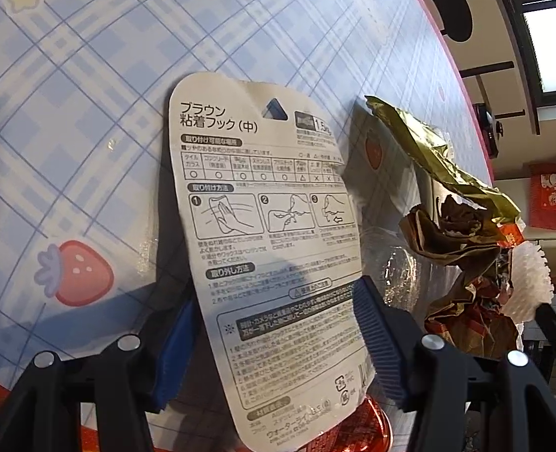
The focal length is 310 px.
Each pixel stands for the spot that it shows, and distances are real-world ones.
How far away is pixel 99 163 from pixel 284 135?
9.8 cm

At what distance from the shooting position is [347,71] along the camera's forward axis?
0.741 feet

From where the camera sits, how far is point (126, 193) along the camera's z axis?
12.0 cm

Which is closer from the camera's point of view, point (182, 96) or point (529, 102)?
point (182, 96)

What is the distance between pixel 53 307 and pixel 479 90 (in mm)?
1771

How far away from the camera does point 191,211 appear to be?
121 millimetres

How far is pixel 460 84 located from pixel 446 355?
628 mm

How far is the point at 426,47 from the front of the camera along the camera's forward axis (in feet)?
1.23

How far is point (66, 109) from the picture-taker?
0.324 feet

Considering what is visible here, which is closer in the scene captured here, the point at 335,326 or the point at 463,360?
the point at 463,360

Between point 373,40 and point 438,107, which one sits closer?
point 373,40

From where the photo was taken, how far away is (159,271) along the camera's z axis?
0.427ft

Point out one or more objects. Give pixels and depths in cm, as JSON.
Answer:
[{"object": "card", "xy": [277, 248], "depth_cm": 13.6}, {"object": "bench", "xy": [34, 89], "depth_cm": 8.7}]

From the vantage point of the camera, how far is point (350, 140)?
0.730ft

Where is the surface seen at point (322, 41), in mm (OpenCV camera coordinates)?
(34, -143, 206)

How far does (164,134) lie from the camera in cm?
13.0

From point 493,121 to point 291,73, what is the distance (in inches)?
53.56

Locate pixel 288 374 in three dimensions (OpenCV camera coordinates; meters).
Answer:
(0.004, 0.063, 0.119)
